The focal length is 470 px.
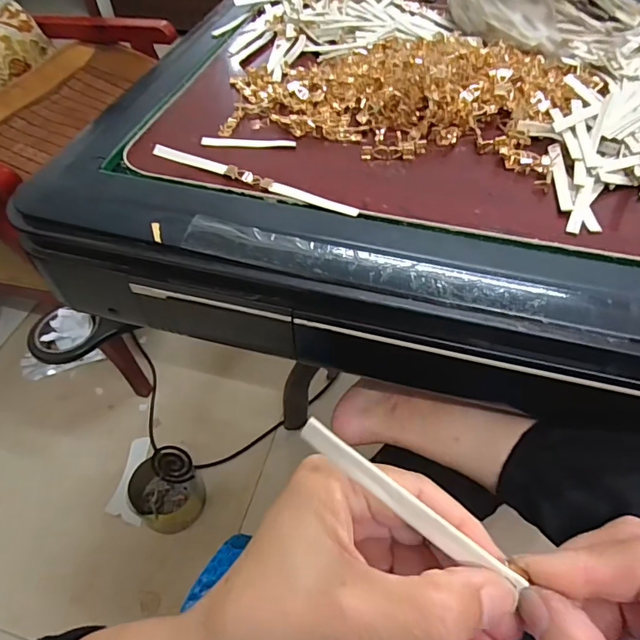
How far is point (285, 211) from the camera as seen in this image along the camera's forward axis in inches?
16.18

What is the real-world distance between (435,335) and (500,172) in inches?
7.06

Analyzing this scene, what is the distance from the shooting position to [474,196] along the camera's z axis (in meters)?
0.42

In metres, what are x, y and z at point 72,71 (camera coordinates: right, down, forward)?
(-0.553, -0.554, 1.050)

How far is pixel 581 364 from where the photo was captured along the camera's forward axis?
370 millimetres

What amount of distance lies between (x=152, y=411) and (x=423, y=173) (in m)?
0.92

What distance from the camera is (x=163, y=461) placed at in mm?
888

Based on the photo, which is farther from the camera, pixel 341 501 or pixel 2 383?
pixel 2 383

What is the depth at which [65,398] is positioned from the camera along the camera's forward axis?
44.92 inches

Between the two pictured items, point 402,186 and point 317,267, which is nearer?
point 317,267

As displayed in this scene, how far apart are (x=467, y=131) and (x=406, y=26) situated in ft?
0.67

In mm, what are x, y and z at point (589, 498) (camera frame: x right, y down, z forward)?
(229, 152, 400)

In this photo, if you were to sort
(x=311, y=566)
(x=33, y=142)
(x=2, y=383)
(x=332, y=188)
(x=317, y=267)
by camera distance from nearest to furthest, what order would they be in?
(x=311, y=566) → (x=317, y=267) → (x=332, y=188) → (x=33, y=142) → (x=2, y=383)

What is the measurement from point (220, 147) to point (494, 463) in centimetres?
41.3

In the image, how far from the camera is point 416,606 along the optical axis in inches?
5.67

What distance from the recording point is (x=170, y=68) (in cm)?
57.8

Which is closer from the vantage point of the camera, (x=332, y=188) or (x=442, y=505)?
(x=442, y=505)

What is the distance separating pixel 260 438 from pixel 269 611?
0.96 meters

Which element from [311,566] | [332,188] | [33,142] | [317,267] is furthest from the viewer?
[33,142]

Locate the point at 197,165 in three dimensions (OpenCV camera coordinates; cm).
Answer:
(-11.7, -14.8, 44.9)

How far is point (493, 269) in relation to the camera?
371 millimetres

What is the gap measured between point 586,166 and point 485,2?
0.931 ft

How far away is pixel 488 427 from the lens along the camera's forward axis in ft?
1.54
